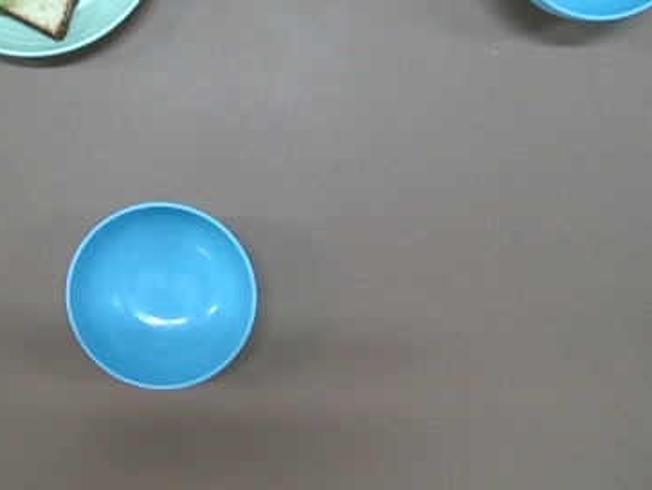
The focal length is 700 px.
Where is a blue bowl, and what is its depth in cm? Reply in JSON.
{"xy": [159, 283], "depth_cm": 53.5}
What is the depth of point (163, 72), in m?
0.52
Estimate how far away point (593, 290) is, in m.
0.54
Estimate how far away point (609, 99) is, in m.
0.52
